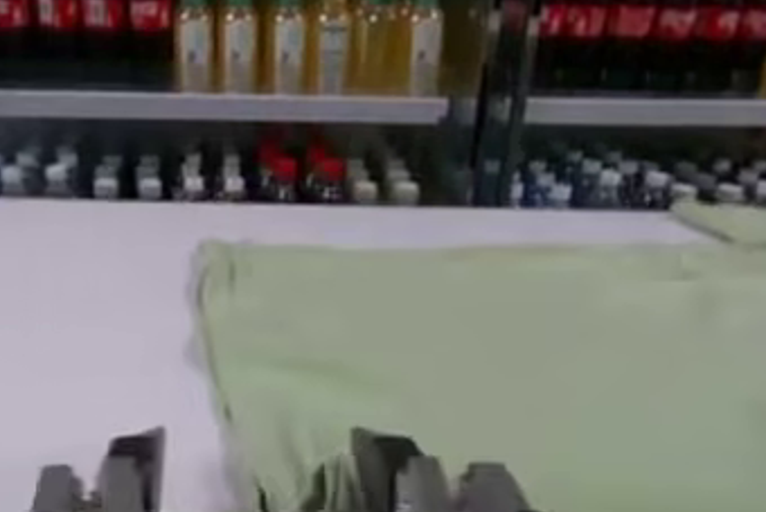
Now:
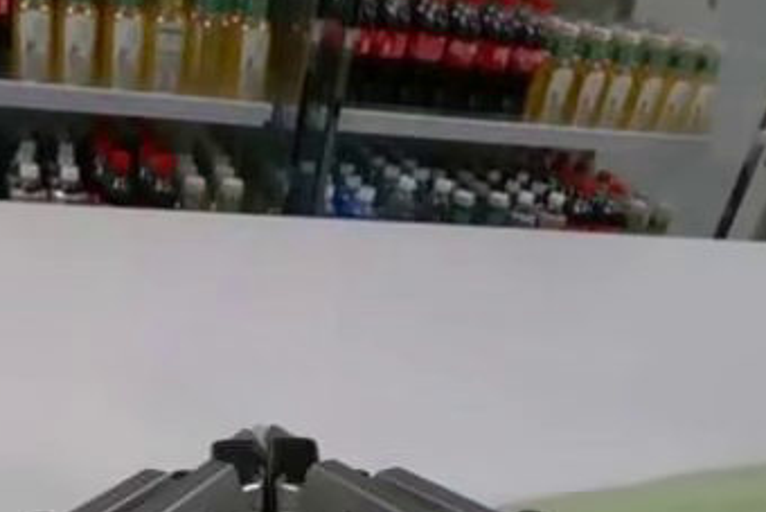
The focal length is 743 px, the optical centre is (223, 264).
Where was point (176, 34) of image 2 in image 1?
[340, 33]
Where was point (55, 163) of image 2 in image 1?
[219, 175]
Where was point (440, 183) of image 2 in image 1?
[652, 177]
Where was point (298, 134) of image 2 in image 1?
[478, 129]
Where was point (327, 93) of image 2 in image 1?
[511, 82]
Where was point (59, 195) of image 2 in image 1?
[225, 206]
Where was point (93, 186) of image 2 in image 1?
[260, 195]
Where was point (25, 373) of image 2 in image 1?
[133, 390]
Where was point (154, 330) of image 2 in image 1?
[284, 342]
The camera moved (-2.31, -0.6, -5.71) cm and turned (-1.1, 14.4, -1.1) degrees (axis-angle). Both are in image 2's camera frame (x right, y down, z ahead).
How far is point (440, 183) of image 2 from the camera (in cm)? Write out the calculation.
Same point in image 1: (652, 177)
Lens distortion: small
Corrected for the turn = (652, 177) rotated by (1.1, -14.4, 1.1) degrees = (433, 178)
Shift in x = 433 - 440 = -7 px, too small to triangulate
Depth by eye ≈ 145.9 cm
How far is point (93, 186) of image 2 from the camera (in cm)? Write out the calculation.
Same point in image 1: (260, 195)
Lens distortion: small
Corrected for the turn = (260, 195) rotated by (1.1, -14.4, 1.1) degrees = (73, 178)
Shift in x = 73 - 93 = -20 px
Pixels from centre = 73 - 223 = -150 px
Depth = (focal length * move right - pixels from centre * move ahead) / shift = (743 * (-2.31) - (-150) * (-5.71)) / (-20) = (-1716.33 - 856.5) / (-20) = -2572.83 / (-20) = 128.6 cm
